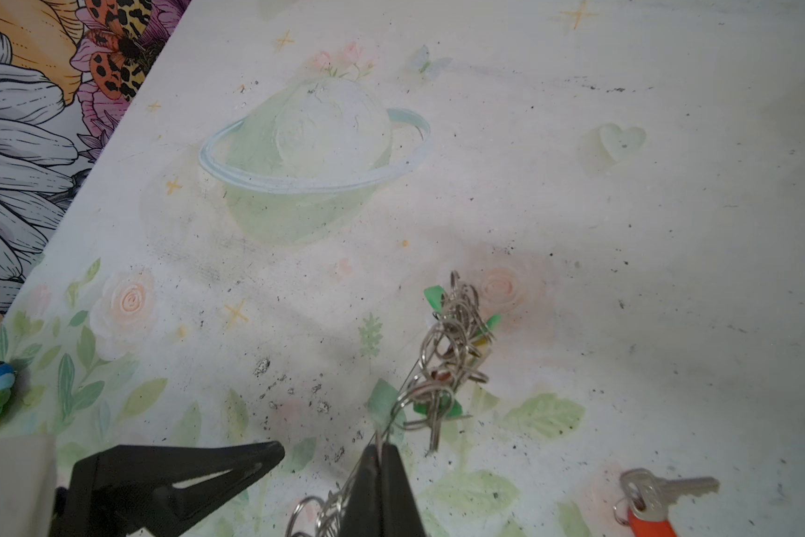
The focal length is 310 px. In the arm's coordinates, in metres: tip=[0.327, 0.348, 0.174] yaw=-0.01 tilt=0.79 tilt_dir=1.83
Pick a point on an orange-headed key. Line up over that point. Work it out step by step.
Orange-headed key: pixel (653, 500)
Spot straight below the gripper: (431, 412)
Offset right in the image: about 0.137 m
Offset up in the image: about -0.047 m
Image right, in the arm's axes = (cos(yaw), sin(yaw)) = (cos(-0.01), sin(-0.01)) = (1.000, -0.010)
Image up, in the arm's axes = (-sin(yaw), cos(yaw)) = (0.010, 1.000)
Move = offset right * image right + offset up * image up = 0.137 * (1.000, -0.010) + (-0.047) * (0.010, 1.000) = (0.137, -0.048) m
New position = tip + move = (0.327, 0.348) + (0.137, -0.048) = (0.464, 0.300) m
Length of the move = sqrt(0.137^2 + (-0.048)^2) = 0.145 m
Lined up to begin with (within 0.02 m)? 0.145 >= 0.02, so no
